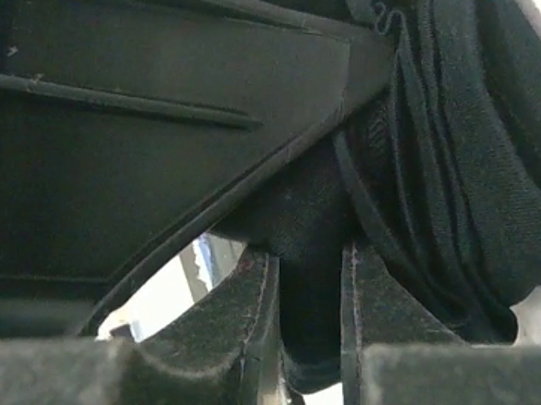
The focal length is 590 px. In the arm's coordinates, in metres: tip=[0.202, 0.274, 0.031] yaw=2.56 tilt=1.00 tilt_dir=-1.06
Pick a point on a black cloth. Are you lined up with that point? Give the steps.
Black cloth: at (481, 178)
Where the gripper would land if lowered vertically: (398, 206)
Error right in the image ≈ 0.039 m
Error up in the image ≈ 0.030 m
Image right, in the arm's axes = (cos(yaw), sin(yaw)) = (cos(2.56), sin(2.56)) = (-0.836, 0.549)
Image up, in the arm's axes = (-sin(yaw), cos(yaw)) = (-0.549, -0.836)
Move = error right · image right + error up · image up = 0.039 · (-0.836, 0.549) + 0.030 · (-0.549, -0.836) = (-0.049, -0.004) m
Target = tip + move = (0.202, 0.274) + (-0.049, -0.004) = (0.153, 0.270) m
Distance to move = √((-0.049)² + (-0.004)²) = 0.049 m
Lined up (within 0.02 m)? 0.049 ≥ 0.02, so no
